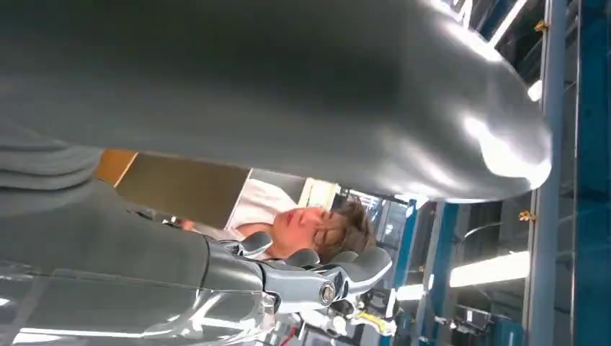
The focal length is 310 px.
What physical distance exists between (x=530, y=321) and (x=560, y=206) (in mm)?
866

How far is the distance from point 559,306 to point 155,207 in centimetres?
261.5

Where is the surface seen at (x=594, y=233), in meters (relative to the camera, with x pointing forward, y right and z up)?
(1.940, 1.810, -0.362)

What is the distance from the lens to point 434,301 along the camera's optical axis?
358.4cm

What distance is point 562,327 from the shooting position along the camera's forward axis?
6.522 ft

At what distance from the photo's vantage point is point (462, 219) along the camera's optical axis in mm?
3955

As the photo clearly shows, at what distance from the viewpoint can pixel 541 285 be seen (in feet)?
6.948

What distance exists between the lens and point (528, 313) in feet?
6.825

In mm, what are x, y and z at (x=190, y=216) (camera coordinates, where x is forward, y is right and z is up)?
(437, -162, -58)

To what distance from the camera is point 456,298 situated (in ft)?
11.701

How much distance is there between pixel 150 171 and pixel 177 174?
0.193 ft

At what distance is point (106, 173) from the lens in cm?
35.4

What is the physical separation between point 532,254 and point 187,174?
2583 mm

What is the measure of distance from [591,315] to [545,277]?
15.52 inches

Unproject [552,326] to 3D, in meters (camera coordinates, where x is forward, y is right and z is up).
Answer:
(2.005, 1.605, -0.984)

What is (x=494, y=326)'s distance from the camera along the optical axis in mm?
1932

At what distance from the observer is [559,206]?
2.293m
